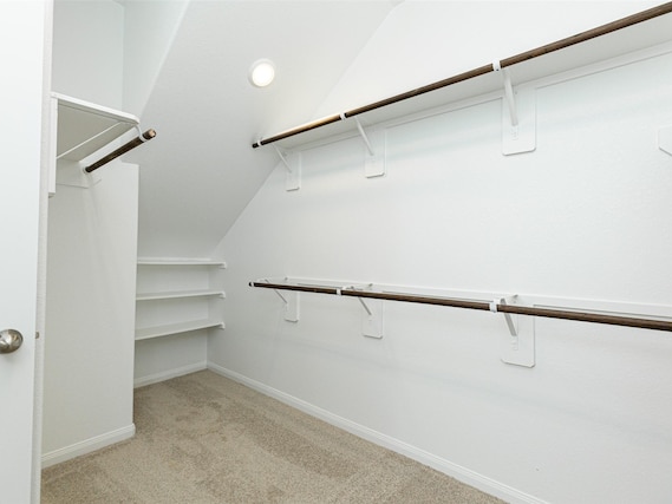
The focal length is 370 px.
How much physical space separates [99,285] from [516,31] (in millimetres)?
2394

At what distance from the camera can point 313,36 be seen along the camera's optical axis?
200cm

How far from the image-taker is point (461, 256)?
1.79 metres

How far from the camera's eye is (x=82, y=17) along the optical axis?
203 centimetres

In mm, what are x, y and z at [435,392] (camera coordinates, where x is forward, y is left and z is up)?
(1855, -491, -701)

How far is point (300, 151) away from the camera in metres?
2.49

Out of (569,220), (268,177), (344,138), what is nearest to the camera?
(569,220)

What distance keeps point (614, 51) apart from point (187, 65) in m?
1.85

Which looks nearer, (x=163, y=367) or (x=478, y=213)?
(x=478, y=213)

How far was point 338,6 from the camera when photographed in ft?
6.32

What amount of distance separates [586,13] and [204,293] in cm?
285

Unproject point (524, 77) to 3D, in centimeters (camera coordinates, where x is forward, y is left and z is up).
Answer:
(156, -78, 72)

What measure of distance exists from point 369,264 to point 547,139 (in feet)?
3.42

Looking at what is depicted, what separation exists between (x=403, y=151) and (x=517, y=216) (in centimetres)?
68

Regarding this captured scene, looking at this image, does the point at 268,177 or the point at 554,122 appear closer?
the point at 554,122

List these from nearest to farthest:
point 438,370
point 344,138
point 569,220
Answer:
point 569,220 < point 438,370 < point 344,138

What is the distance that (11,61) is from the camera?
3.09ft

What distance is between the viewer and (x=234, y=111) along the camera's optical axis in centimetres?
219

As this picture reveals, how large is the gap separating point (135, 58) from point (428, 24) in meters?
1.62

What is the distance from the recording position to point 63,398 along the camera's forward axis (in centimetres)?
184

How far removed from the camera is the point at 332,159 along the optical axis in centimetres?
231

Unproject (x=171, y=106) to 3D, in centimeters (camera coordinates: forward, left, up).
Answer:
(199, 91, 80)

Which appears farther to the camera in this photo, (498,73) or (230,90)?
(230,90)
